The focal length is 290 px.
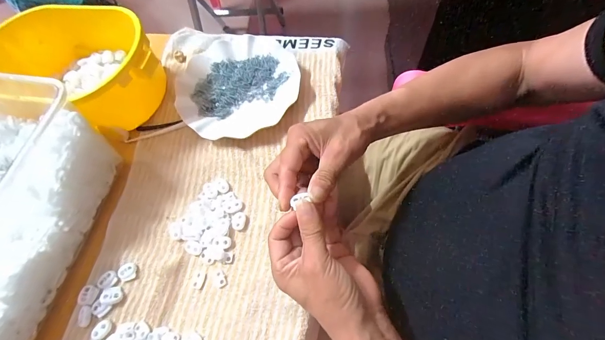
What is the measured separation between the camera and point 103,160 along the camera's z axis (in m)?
0.368

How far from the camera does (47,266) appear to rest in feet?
1.053

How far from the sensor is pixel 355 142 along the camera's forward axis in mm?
293

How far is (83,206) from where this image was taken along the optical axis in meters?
0.356

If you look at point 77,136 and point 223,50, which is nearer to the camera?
point 77,136

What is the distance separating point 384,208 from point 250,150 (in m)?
0.205

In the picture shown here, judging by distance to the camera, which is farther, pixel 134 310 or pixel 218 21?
pixel 218 21

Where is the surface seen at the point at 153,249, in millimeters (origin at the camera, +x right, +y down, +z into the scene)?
(-185, 99, 360)

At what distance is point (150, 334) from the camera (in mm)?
318

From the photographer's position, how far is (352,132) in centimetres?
29.6

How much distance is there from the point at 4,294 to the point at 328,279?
12.58 inches

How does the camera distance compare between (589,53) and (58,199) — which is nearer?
(589,53)

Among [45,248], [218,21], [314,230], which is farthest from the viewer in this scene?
[218,21]

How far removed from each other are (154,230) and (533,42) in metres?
0.520

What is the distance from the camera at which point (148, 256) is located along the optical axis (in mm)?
356

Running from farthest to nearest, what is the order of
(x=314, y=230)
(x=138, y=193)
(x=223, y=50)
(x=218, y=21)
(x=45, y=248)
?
(x=218, y=21)
(x=223, y=50)
(x=138, y=193)
(x=45, y=248)
(x=314, y=230)

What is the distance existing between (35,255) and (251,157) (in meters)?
0.253

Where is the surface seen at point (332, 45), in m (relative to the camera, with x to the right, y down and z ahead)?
(0.049, -0.204, 0.472)

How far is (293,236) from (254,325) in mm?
108

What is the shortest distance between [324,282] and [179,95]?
343mm

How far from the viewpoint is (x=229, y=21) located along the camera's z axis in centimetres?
122.4

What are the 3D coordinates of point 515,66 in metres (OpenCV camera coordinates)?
(0.244, -0.119, 0.333)

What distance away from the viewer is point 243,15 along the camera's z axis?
3.945ft
